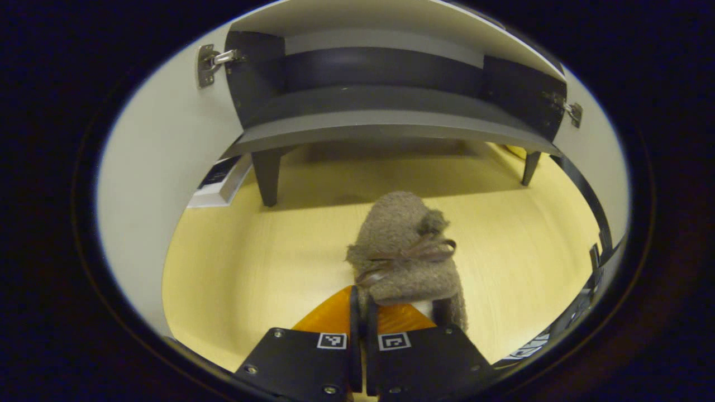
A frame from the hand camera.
the point at 415,245 distance from lens (meters):
0.113
the point at 461,199 distance from lens (meters):
0.235
farthest of the point at 411,133 and the point at 328,74:
point at 328,74
range the point at 381,307 to the point at 340,247 (meters):
0.109
the point at 381,307 distance to camera (meters):
0.092
nearest to cam (the point at 340,247|the point at 397,239):
point at 397,239
